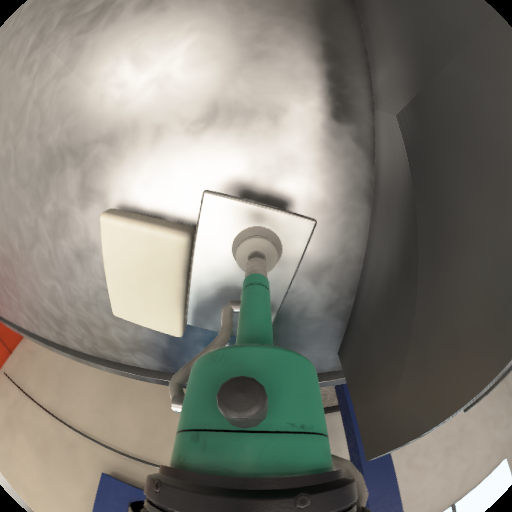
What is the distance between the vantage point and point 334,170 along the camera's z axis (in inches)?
8.07

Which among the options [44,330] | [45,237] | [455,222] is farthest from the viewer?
[44,330]

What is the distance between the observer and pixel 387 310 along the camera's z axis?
0.192 m

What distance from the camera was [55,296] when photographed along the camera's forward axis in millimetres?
310

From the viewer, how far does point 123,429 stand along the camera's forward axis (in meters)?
0.774

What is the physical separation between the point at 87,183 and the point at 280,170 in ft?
0.850

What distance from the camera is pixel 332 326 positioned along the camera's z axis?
0.314m

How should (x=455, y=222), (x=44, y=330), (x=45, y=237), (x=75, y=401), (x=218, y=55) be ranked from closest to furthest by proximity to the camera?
(x=455, y=222)
(x=218, y=55)
(x=45, y=237)
(x=44, y=330)
(x=75, y=401)

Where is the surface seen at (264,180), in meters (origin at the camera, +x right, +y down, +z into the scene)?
(0.009, -0.081, 0.213)

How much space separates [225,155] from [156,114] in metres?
0.098

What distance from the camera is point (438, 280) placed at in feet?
0.378

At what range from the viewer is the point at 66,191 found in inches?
8.22

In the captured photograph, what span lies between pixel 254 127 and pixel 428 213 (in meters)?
0.183

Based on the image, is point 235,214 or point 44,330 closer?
point 235,214

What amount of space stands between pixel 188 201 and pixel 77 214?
19.2cm

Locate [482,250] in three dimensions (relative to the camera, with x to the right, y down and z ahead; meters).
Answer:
(0.138, -0.003, 0.071)

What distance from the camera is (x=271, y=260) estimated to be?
0.170m

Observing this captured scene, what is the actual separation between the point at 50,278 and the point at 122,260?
0.282 meters

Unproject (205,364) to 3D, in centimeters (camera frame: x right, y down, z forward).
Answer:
(-1.7, 3.6, 6.1)

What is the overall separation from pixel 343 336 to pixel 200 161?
1.141 feet

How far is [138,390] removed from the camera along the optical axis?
106.2 centimetres

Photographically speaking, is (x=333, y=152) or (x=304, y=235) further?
(x=333, y=152)

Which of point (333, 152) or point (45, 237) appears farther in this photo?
point (45, 237)
